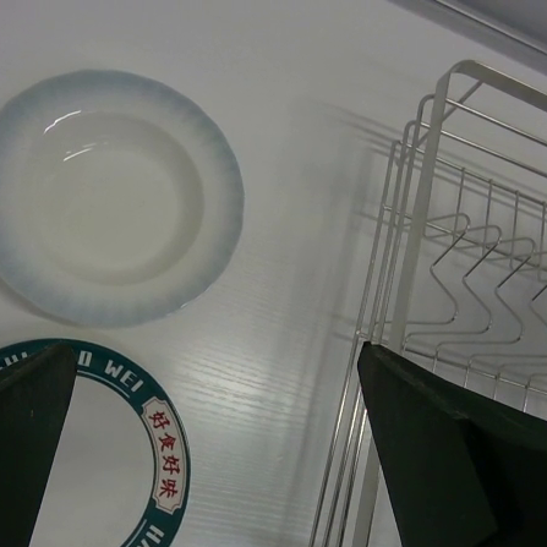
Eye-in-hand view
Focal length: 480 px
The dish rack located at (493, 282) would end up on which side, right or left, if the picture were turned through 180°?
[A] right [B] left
[B] left

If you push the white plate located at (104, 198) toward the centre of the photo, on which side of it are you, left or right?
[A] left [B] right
[A] left

